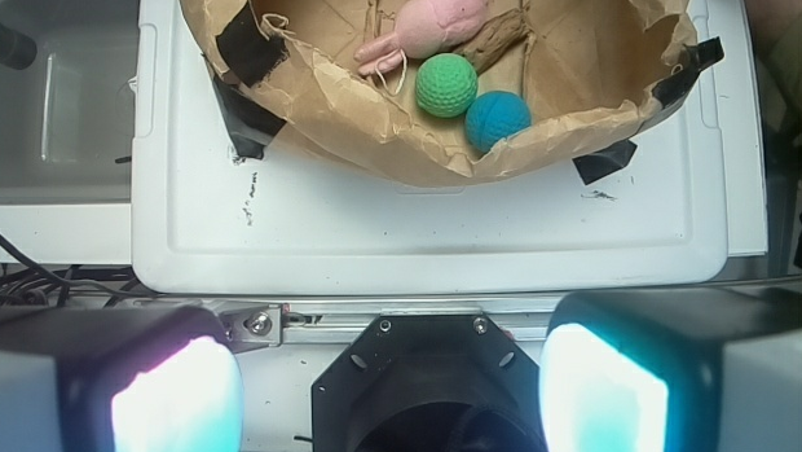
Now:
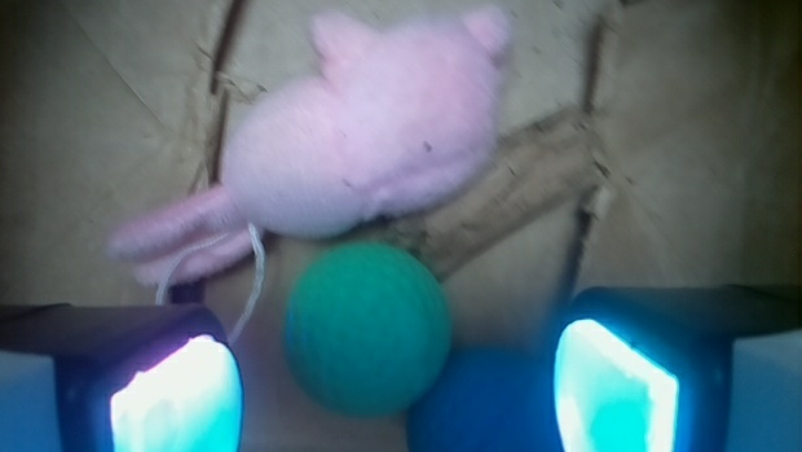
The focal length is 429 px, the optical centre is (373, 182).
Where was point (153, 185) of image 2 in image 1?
[353, 51]
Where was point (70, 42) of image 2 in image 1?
[314, 0]
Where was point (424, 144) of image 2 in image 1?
[462, 8]
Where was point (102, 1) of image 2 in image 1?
out of view
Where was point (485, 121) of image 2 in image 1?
[480, 3]
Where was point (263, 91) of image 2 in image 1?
[394, 14]
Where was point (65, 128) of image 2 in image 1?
[314, 33]
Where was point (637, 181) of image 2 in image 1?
[547, 36]
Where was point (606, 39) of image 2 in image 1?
out of view
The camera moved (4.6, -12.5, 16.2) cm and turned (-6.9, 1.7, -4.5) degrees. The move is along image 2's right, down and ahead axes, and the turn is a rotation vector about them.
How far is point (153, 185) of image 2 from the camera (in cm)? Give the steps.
Match in image 1: (353, 51)
Lens distortion: small
Corrected for the turn = (353, 51) rotated by (6.9, -1.7, 4.5) degrees = (352, -10)
Parallax in x = 352 - 153 = 199 px
Pixels from centre = 352 - 373 = -21 px
Depth = (focal length * move right - pixels from centre * move ahead) / parallax = (429 * 4.6 - (-21) * 16.2) / 199 = (1973.4 - (-340.2)) / 199 = 2313.6 / 199 = 11.6 cm
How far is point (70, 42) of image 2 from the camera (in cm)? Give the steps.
Match in image 1: (314, 0)
Lens distortion: too large to triangulate
Depth by eye ~ 11.3 cm
